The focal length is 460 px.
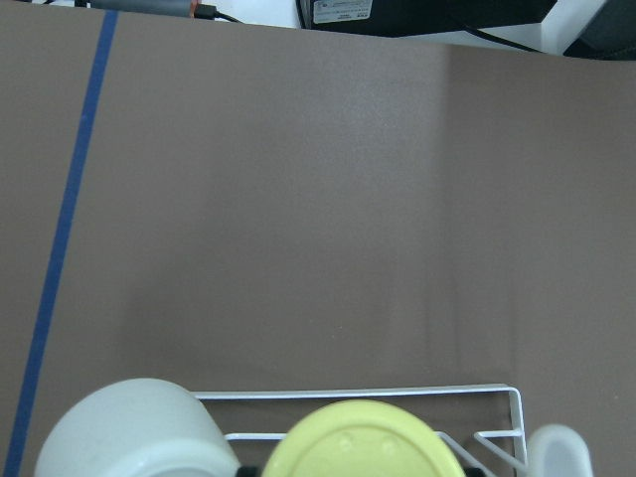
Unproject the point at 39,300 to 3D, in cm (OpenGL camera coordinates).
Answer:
(-18.5, -4.2, -30.4)

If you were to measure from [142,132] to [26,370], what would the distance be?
174mm

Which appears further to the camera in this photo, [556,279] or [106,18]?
[106,18]

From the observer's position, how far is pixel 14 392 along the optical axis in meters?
0.294

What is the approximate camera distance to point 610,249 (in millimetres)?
310

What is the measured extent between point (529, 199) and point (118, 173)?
28.3 cm

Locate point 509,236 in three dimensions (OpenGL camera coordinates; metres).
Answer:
(0.129, 0.001, -0.311)

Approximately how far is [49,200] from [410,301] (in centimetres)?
25.5

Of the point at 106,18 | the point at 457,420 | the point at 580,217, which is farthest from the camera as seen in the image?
the point at 106,18

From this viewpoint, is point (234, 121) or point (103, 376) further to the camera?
point (234, 121)

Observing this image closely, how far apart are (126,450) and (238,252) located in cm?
17.8

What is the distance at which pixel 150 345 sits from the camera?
299mm

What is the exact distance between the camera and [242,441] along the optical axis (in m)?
0.286

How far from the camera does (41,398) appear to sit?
0.294 m

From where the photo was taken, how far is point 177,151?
0.320m

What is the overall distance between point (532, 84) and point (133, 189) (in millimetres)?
290

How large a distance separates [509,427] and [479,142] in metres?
0.190

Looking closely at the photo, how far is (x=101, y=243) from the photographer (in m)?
0.310

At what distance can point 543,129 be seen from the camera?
32.3 centimetres

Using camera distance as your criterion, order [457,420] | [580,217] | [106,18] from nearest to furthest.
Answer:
1. [457,420]
2. [580,217]
3. [106,18]

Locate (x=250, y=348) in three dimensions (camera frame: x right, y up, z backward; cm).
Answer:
(-4.4, -7.2, -29.9)

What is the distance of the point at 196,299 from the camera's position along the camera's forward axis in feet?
0.998
